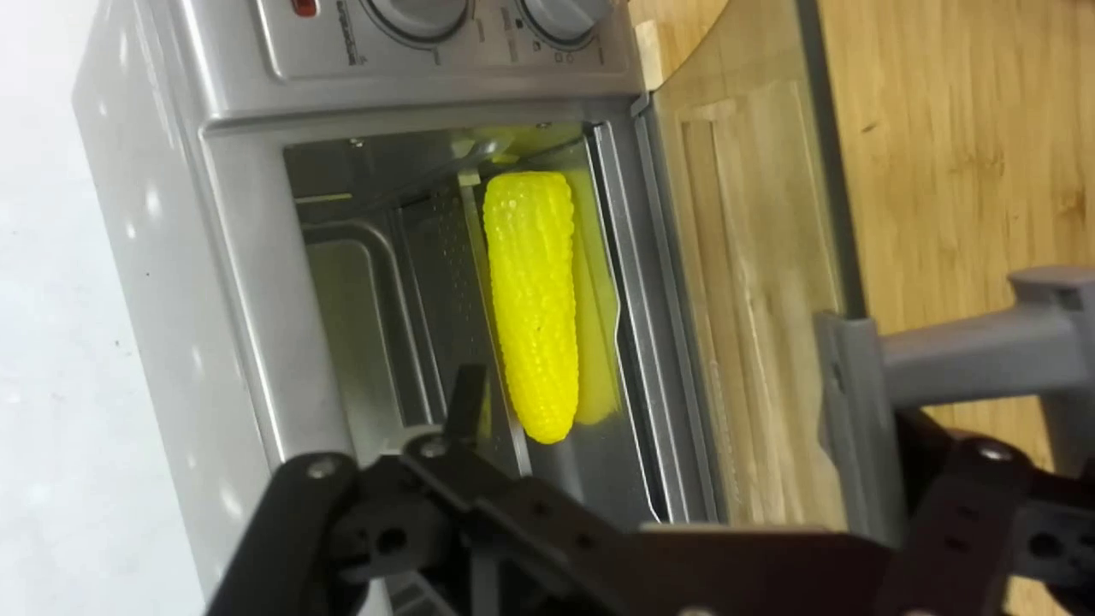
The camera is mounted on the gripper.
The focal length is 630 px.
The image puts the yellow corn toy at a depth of 32.4 cm.
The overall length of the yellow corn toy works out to 15.8 cm.
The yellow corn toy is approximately 4.6 cm in width.
